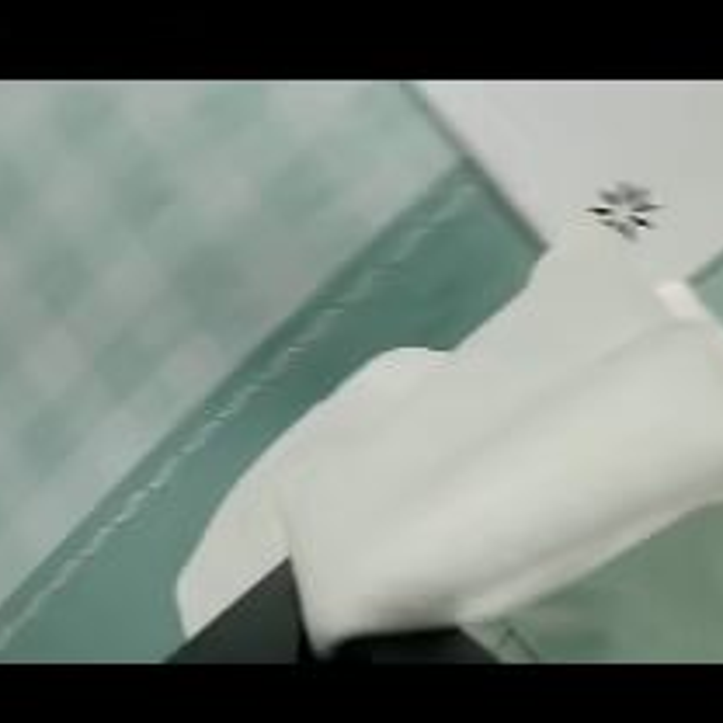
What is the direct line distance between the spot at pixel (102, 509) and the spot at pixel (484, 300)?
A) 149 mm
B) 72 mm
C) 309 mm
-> C
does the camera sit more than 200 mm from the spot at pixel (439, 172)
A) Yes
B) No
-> A
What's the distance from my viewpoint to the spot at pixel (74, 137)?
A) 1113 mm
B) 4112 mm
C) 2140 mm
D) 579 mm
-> D
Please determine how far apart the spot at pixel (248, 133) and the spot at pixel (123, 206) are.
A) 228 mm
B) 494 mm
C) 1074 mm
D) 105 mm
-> D
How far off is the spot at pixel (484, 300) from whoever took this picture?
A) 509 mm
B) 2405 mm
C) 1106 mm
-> A
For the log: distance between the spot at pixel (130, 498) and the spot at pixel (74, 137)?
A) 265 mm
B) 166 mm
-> A
